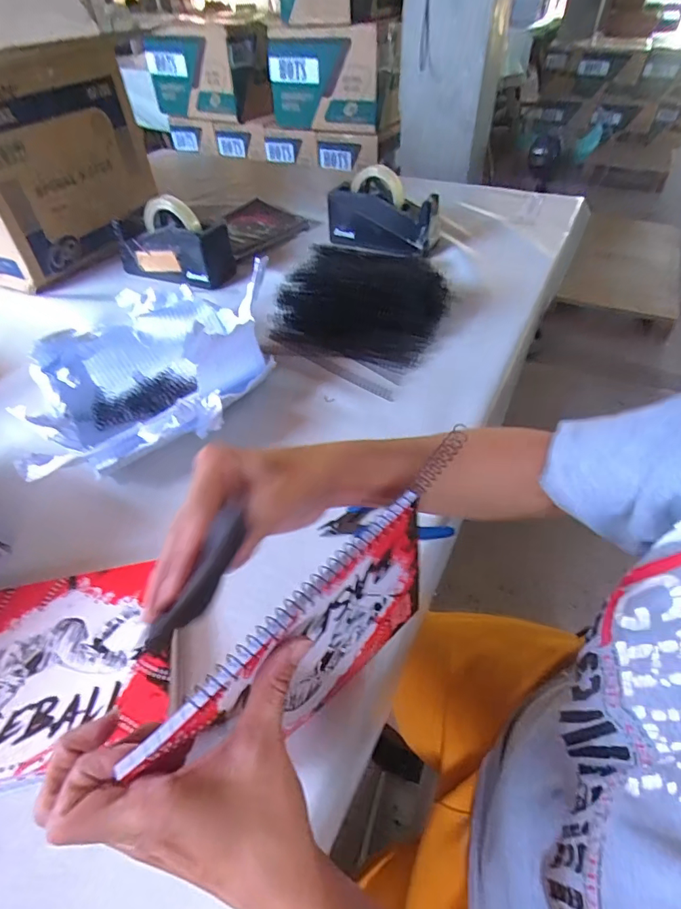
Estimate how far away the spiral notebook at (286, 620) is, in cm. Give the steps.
Opposite edges: (464, 436), (118, 782)
Real size ≈ 30.5 cm
Apparent size = √((464 - 118)² + (782 - 436)²) = 489 px
Focal length ≈ 450 px
Distance from the camera = focal length × real size / apparent size = 450 × 30.5 / 489 = 28.1 cm
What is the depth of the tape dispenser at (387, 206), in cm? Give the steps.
Opposite edges: (327, 209), (438, 209)
Real size ≈ 20.3 cm
Apparent size = 438 - 327 = 111 px
Distance from the camera = focal length × real size / apparent size = 450 × 20.3 / 111 = 82.3 cm
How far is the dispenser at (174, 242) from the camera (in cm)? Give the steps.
Opposite edges: (114, 227), (233, 251)
Real size ≈ 20.8 cm
Apparent size = √((233 - 114)² + (251 - 227)²) = 121 px
Distance from the camera = focal length × real size / apparent size = 450 × 20.8 / 121 = 77.4 cm
